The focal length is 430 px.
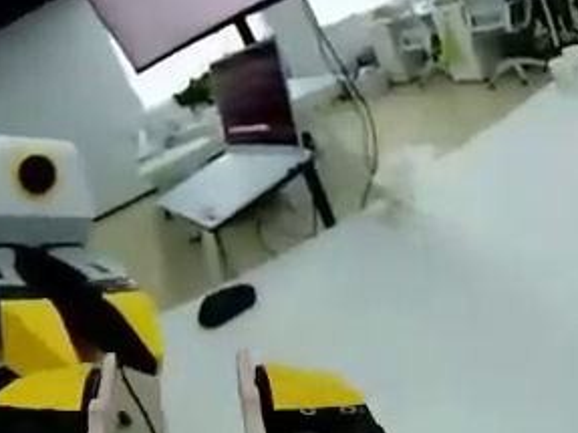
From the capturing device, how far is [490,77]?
3.596 meters

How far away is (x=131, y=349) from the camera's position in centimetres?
15.4

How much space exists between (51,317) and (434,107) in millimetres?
3942

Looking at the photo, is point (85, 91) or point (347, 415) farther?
point (85, 91)

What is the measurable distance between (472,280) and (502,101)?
3.133 metres

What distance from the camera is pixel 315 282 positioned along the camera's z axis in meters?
0.668

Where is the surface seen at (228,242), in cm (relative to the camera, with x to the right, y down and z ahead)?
(-40.0, 17.6, 284.0)

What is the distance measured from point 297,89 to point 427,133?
130.4cm

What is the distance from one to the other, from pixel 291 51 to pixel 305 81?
2.524 m

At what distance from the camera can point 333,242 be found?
0.754 m

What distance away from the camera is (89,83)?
3.996 meters

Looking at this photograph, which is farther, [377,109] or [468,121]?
[377,109]

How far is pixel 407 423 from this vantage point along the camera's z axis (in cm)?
37.8

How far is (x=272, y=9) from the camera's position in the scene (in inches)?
185.23

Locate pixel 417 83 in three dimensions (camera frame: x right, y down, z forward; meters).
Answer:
(1.521, -1.432, 4.555)

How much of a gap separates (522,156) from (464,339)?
17.38 inches

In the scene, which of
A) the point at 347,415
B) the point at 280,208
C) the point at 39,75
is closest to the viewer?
the point at 347,415

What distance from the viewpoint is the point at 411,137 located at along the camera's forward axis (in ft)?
10.757

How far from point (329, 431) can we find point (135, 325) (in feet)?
0.337

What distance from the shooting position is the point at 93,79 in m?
3.996

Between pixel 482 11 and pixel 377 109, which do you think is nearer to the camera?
pixel 482 11

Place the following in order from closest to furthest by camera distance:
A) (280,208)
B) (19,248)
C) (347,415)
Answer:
1. (347,415)
2. (19,248)
3. (280,208)

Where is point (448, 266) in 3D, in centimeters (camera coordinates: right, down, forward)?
(22.5, 7.3, 56.8)
